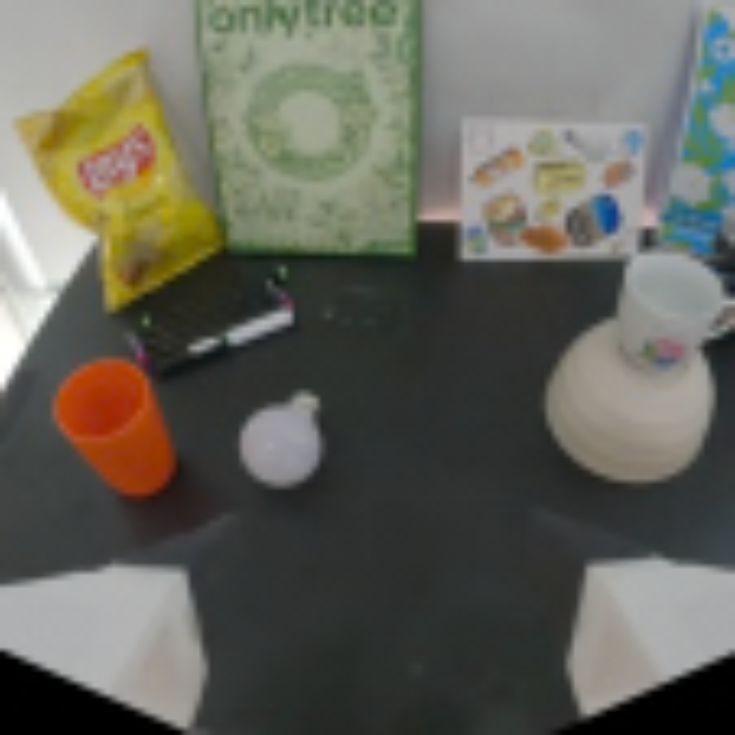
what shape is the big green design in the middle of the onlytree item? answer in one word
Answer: ring
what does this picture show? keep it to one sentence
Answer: a dark table with a chip bag, a tumbler, a light bulb, a white mug resting on a rounded cream object, and some printed boxes or cards along the back, with pale gripper fingers at the bottom.
How far away from the viewer does the cream vase at 627,400 sit? (in cm)
Answer: That's 37.9 cm.
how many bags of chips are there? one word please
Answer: one
In this picture, how far from the camera is the surface at 640,504? (in cm)
Answer: 38.8 cm.
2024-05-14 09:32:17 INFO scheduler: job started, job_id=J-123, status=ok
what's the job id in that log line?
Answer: J-123
